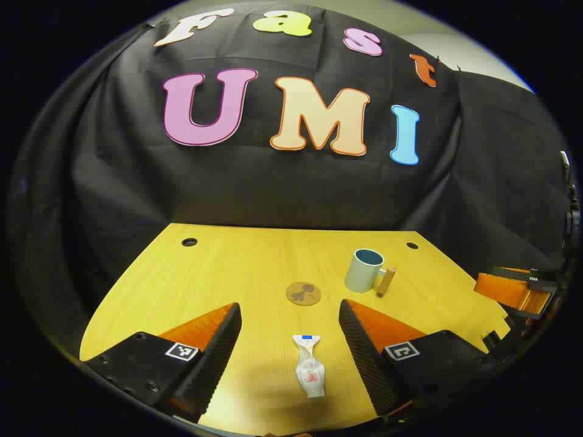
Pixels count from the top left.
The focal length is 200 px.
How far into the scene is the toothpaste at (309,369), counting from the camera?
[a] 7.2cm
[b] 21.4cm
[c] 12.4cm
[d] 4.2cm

b

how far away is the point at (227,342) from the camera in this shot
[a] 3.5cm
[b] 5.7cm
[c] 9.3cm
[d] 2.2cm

c

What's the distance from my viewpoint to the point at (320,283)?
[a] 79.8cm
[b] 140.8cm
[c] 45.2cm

c

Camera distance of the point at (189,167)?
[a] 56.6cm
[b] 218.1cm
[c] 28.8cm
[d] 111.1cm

a

